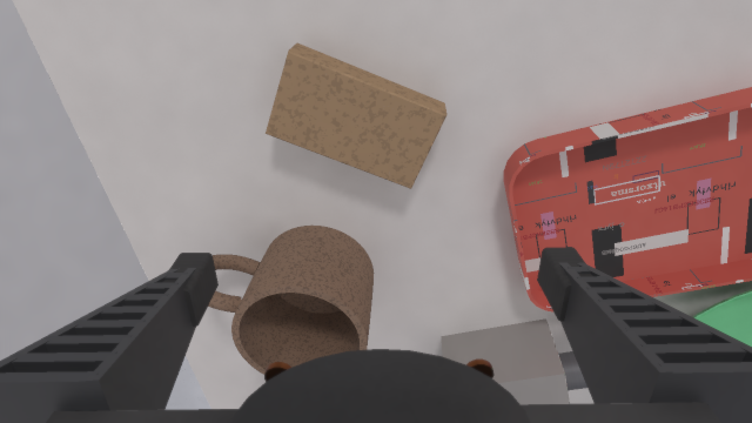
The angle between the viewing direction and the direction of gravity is 30°.
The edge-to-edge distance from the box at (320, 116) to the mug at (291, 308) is 57 mm.
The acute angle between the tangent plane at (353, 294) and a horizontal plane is 90°.
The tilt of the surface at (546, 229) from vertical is 90°.
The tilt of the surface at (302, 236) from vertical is 1°.
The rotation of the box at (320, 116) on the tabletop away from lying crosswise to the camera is 21°.
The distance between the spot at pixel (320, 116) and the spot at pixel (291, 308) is 154 mm.
